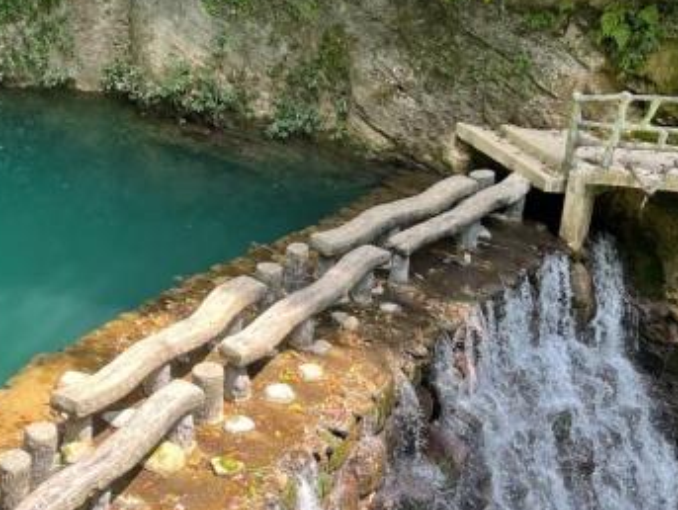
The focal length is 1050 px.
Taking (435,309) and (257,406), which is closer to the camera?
(257,406)

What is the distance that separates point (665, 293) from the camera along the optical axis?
12998 mm

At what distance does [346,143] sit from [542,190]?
3.83 m

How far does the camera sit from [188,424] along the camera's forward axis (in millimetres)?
8087

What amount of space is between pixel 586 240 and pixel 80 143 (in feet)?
26.3

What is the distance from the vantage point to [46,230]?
14.1m

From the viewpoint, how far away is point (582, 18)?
1438cm

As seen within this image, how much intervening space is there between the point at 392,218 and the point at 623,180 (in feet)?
8.67

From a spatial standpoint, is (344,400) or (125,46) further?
(125,46)

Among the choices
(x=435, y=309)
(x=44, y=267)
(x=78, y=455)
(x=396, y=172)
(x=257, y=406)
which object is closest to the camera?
(x=78, y=455)

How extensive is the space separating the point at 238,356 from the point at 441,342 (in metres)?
2.58

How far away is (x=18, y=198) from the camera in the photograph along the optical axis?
583 inches

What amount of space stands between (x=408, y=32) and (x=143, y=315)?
282 inches

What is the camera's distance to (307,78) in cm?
1628

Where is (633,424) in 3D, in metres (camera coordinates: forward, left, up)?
(12.41, -3.45, -1.98)

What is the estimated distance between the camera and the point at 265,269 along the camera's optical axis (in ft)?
32.5

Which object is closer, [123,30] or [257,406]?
[257,406]

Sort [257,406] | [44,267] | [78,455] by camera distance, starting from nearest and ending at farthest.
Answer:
[78,455] < [257,406] < [44,267]

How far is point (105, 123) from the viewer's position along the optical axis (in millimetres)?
16942

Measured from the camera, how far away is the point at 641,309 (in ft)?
43.0

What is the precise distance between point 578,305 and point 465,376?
8.23ft

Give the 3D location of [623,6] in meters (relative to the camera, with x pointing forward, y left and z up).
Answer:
(14.00, -3.82, 3.33)

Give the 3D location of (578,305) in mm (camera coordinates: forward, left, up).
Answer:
(12560, -2850, -597)
